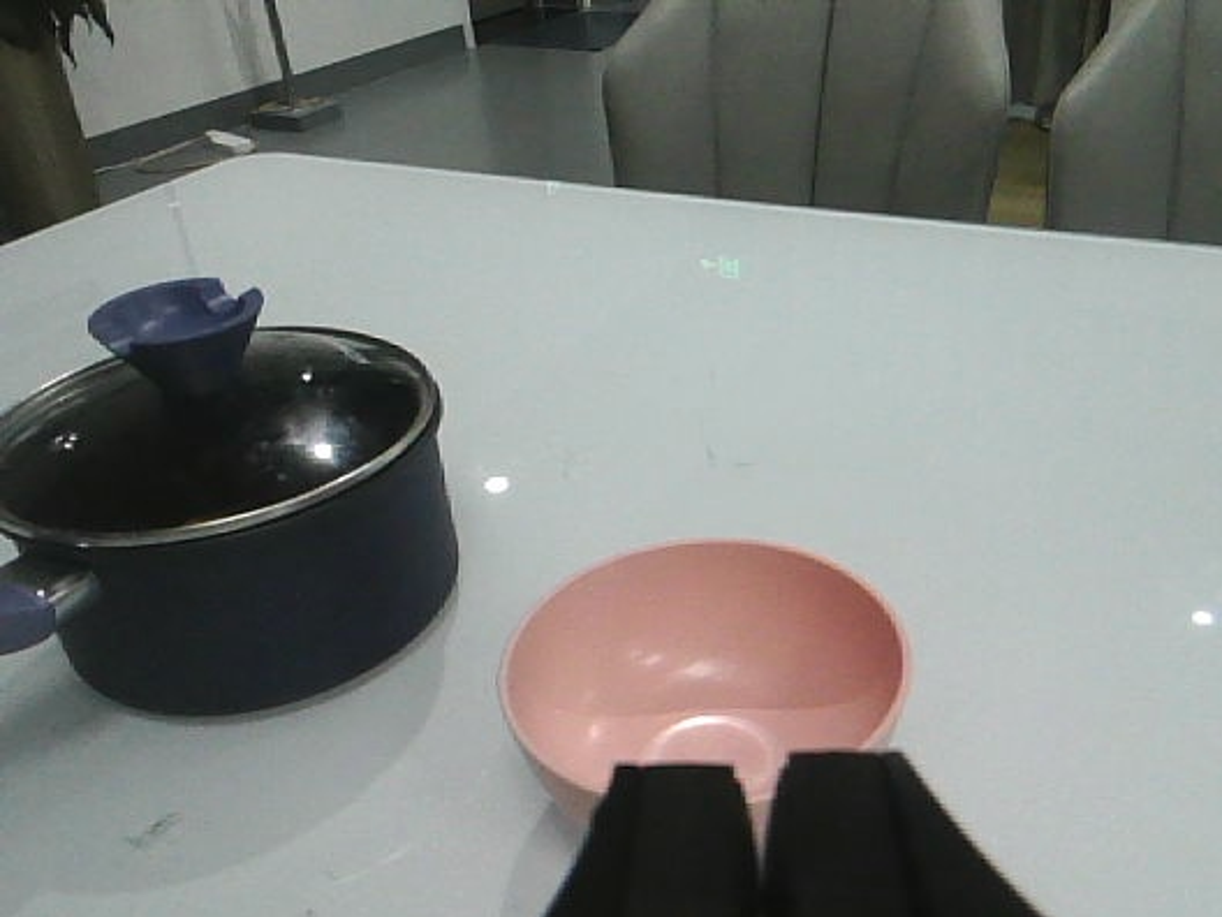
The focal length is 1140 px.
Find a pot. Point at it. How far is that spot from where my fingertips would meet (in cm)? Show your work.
Where the fingertips would meet: pixel (761, 842), depth ≈ 11.7 cm
Pot: pixel (227, 519), depth ≈ 39.2 cm
Ahead = object depth - fingertip depth = 39.2 - 11.7 = 27.5 cm
Right of the fingertips ≈ -17.5 cm
Down from the fingertips ≈ -3.5 cm
Total distance = √(ahead² + right² + down²) = √(27.5² + (-17.5)² + (-3.5)²) = 32.8 cm
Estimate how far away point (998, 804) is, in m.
0.40
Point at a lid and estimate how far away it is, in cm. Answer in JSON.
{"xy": [121, 457], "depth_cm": 42.3}
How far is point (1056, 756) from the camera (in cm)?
41.5
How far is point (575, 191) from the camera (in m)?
1.00
